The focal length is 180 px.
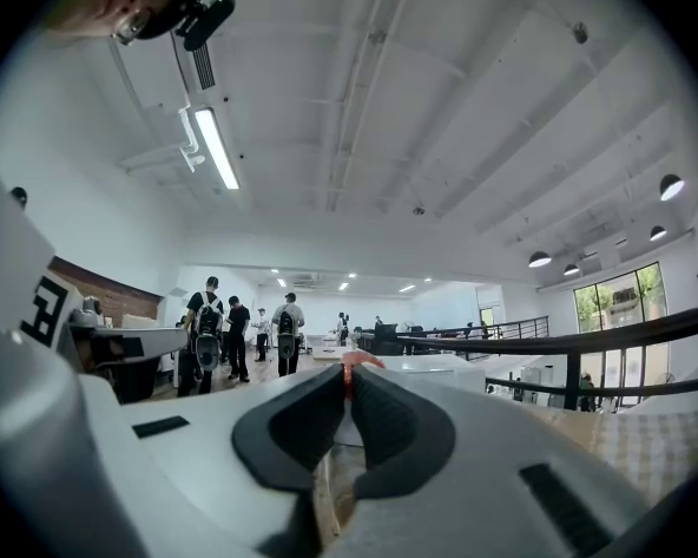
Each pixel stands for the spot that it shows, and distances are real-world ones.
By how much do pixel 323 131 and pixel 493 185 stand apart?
3.270 meters

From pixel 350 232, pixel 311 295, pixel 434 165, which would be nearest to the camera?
pixel 434 165

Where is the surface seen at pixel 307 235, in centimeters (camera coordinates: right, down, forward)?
(-81.1, -84.8, 332.2)

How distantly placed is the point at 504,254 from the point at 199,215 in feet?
26.048

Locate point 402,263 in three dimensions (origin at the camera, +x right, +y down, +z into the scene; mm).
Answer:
(1134, -324, 3637)

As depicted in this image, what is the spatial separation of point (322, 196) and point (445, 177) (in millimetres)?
2287

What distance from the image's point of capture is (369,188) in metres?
3.082

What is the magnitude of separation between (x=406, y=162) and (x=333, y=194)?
137.3 cm

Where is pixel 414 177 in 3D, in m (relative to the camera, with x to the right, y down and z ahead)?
(1.098, -1.700, 2.626)

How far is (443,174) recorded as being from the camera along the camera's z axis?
8.789 ft

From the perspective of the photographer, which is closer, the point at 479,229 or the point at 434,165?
the point at 434,165

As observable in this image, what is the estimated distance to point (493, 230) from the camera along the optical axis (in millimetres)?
3816

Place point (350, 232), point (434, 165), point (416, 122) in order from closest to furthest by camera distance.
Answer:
point (416, 122), point (434, 165), point (350, 232)

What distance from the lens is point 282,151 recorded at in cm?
212.4

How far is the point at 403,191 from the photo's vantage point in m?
3.040

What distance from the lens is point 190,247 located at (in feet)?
9.079

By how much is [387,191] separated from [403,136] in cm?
117.7

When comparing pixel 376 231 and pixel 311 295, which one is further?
pixel 311 295

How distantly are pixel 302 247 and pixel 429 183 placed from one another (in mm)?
2710

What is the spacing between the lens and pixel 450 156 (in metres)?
2.304

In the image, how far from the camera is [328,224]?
3.441 metres

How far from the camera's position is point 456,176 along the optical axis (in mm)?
2684

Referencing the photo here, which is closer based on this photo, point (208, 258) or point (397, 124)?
point (397, 124)
